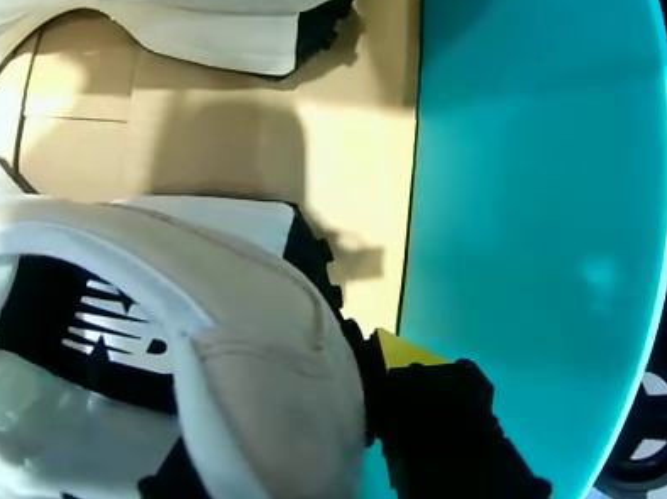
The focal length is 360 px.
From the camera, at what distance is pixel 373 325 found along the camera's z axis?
190mm

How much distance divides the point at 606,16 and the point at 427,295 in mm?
138

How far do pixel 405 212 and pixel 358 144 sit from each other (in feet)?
0.142

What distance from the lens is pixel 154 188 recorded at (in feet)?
0.489

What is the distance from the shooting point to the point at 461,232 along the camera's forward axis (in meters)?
0.142

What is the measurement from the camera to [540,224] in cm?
10.1

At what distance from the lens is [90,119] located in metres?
0.134

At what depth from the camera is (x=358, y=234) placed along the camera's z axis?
0.179 m

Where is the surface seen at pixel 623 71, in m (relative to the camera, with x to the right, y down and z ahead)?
(0.079, -0.045, 0.064)

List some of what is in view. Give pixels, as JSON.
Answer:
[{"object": "shoe", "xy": [153, 372]}]

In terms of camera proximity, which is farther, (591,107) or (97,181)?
(97,181)

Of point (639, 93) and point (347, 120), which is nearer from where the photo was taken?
point (639, 93)

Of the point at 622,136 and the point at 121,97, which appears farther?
the point at 121,97

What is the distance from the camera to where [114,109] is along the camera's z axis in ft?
0.447

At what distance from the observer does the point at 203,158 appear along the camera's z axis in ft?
0.501

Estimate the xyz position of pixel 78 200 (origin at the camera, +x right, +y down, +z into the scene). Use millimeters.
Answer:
(-122, -18, 139)

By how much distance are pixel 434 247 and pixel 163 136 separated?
0.136 metres

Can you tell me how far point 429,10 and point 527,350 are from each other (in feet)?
0.568
